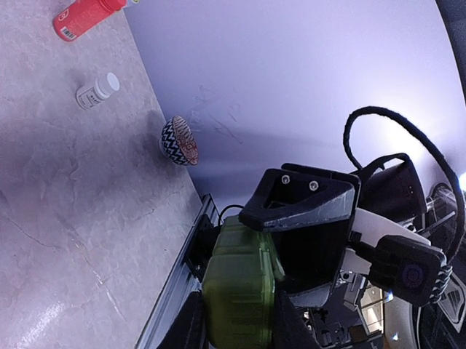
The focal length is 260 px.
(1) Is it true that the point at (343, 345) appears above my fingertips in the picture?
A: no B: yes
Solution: A
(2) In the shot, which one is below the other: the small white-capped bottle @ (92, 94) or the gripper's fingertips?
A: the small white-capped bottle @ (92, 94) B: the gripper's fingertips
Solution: B
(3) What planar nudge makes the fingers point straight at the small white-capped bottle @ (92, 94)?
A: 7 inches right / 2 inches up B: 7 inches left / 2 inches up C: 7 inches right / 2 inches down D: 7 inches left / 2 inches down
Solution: B
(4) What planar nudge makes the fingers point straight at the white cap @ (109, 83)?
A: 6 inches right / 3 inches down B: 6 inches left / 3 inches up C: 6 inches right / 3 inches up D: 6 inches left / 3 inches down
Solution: B
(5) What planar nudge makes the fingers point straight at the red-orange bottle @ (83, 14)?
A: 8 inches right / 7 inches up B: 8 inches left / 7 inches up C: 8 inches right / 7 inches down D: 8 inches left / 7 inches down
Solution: B
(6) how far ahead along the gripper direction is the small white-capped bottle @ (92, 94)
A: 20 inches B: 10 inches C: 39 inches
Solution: B
